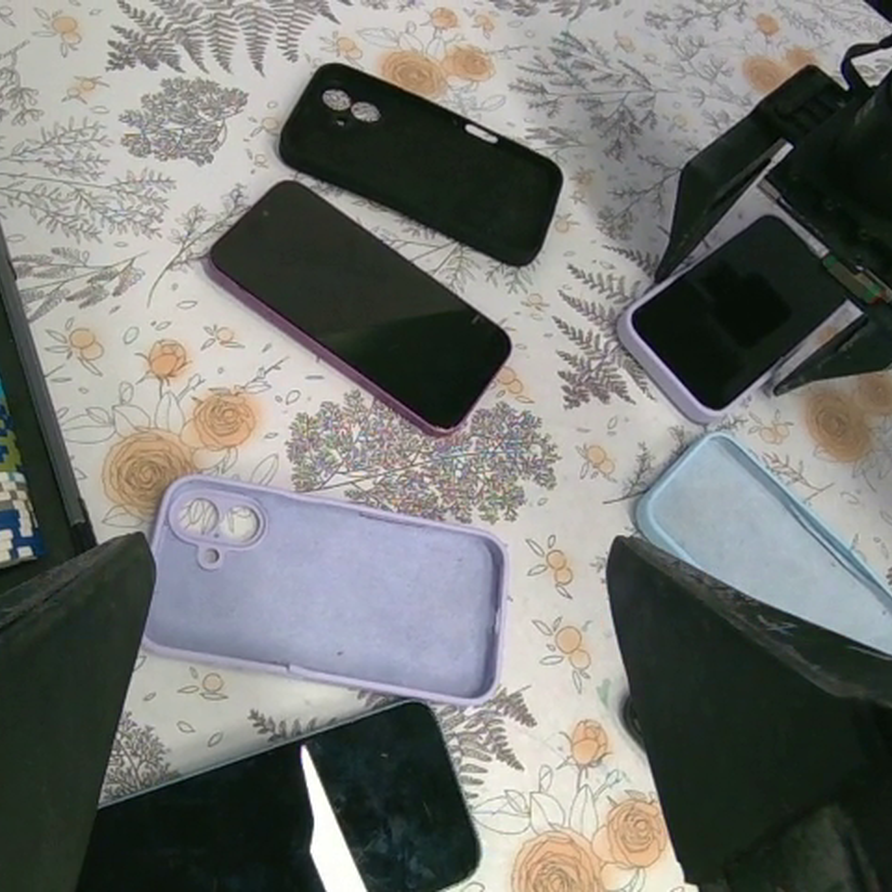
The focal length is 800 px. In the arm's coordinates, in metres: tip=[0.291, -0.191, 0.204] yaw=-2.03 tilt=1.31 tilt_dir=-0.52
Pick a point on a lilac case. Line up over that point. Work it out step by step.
Lilac case: at (352, 599)
Spot straight below the gripper: (265, 698)
Error right in the picture ≈ 0.033 m
Error up in the picture ≈ 0.041 m
Picture right, in the arm's axes = (cos(yaw), sin(yaw)) = (cos(-2.03), sin(-2.03)) = (-0.443, -0.896)
Picture up, in the arm's axes = (-sin(yaw), cos(yaw)) = (0.896, -0.443)
Move = error right × picture right + error up × picture up = 0.033 × (-0.443, -0.896) + 0.041 × (0.896, -0.443) = (0.022, -0.048) m
New position = tip + move = (0.291, -0.191) + (0.022, -0.048) = (0.313, -0.239) m
Distance to move = √(0.022² + (-0.048)²) = 0.053 m
Already lined up (within 0.02 m)? 0.053 ≥ 0.02, so no
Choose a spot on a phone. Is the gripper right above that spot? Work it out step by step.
Phone: at (303, 264)
Spot straight below the gripper: (265, 698)
Error right in the picture ≈ 0.004 m
Error up in the picture ≈ 0.203 m
Picture right, in the arm's axes = (cos(yaw), sin(yaw)) = (cos(-2.03), sin(-2.03)) = (-0.443, -0.896)
Picture up, in the arm's axes = (-sin(yaw), cos(yaw)) = (0.896, -0.443)
Move = error right × picture right + error up × picture up = 0.004 × (-0.443, -0.896) + 0.203 × (0.896, -0.443) = (0.180, -0.094) m
New position = tip + move = (0.291, -0.191) + (0.180, -0.094) = (0.471, -0.285) m
Distance to move = √(0.180² + (-0.094)²) = 0.203 m
Lined up (within 0.02 m)? 0.203 ≥ 0.02, so no
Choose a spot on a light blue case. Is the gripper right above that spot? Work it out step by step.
Light blue case: at (720, 511)
Spot straight below the gripper: (265, 698)
Error right in the picture ≈ 0.220 m
Error up in the picture ≈ 0.097 m
Picture right, in the arm's axes = (cos(yaw), sin(yaw)) = (cos(-2.03), sin(-2.03)) = (-0.443, -0.896)
Picture up, in the arm's axes = (-sin(yaw), cos(yaw)) = (0.896, -0.443)
Move = error right × picture right + error up × picture up = 0.220 × (-0.443, -0.896) + 0.097 × (0.896, -0.443) = (-0.011, -0.240) m
New position = tip + move = (0.291, -0.191) + (-0.011, -0.240) = (0.280, -0.431) m
Distance to move = √((-0.011)² + (-0.240)²) = 0.240 m
Lined up (within 0.02 m)? 0.240 ≥ 0.02, so no
